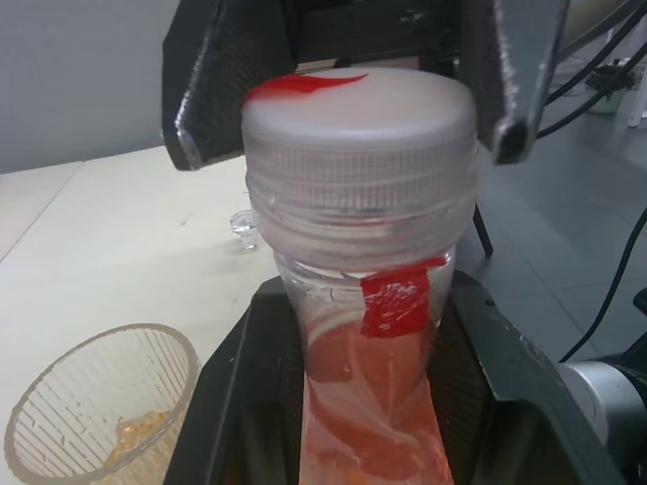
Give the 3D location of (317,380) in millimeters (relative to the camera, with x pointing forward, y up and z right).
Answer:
(74, -26, -1)

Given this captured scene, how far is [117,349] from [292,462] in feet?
0.495

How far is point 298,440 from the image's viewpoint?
0.219ft

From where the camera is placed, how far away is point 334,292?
6.1 cm

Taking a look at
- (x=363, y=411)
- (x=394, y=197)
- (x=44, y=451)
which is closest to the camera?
(x=394, y=197)

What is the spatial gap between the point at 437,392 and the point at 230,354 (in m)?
0.038

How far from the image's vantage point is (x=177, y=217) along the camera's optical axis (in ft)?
1.415

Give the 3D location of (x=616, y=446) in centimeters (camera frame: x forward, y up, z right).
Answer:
(27.7, -14.4, 20.5)

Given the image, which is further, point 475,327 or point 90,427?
point 90,427

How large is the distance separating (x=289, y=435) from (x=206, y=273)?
0.991ft

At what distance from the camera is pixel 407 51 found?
0.332ft

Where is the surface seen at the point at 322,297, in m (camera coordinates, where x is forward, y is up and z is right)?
(0.062, -0.009, 0.000)

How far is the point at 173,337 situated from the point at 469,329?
5.99 inches

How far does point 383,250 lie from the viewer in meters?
0.056

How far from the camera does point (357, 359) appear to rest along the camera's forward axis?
0.067m

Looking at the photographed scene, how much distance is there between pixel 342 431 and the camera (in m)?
0.079

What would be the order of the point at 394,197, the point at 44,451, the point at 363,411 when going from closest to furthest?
the point at 394,197 < the point at 363,411 < the point at 44,451

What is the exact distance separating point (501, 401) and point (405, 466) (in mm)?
37

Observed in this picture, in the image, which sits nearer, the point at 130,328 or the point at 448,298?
the point at 448,298

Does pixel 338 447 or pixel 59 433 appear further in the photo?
pixel 59 433

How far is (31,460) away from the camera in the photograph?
144 millimetres

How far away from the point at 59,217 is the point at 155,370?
371 mm

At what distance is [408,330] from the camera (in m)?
0.064
